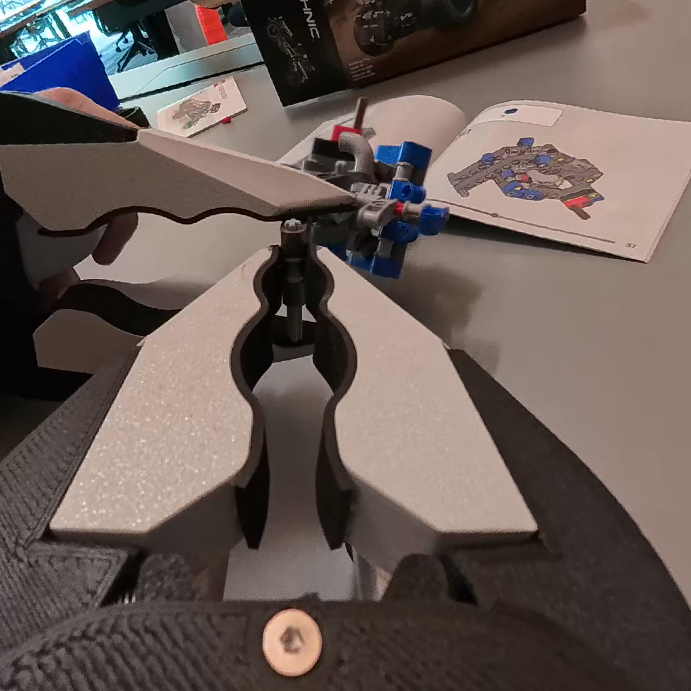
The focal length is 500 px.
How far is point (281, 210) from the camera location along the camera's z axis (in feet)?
0.45

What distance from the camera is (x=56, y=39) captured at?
154.81 inches

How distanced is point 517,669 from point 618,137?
285mm

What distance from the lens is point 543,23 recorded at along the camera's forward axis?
1.278 feet

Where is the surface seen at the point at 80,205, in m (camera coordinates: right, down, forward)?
(-0.078, -0.042, 0.132)

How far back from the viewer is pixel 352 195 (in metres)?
0.15

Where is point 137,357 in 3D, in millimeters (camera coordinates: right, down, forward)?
(-39, 1, 89)

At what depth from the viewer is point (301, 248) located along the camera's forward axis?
13.7 cm

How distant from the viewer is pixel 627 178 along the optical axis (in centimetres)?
24.8

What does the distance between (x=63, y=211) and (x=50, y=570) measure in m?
0.11

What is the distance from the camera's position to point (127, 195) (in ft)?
0.43

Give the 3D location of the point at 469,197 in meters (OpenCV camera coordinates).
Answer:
(0.062, -0.081, 0.261)

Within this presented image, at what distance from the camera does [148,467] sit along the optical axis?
7.1 cm

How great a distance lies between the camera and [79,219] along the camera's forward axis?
5.29 inches
